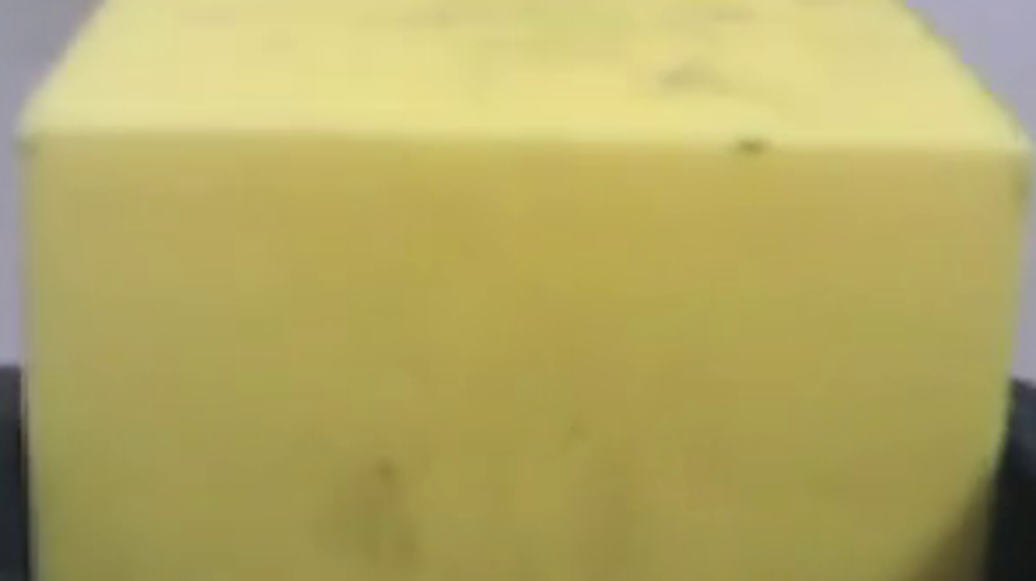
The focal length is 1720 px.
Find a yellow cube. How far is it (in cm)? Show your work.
Pixel: (526, 285)
Edges: (33, 434), (999, 434)
Apparent span = 999 - 33 = 966 px
Actual span: about 5.7 cm
Depth = focal length * actual span / apparent span = 1720 * 5.7 / 966 = 10.1 cm
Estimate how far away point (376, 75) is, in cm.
10.6
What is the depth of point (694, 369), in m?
0.102
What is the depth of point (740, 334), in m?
0.101
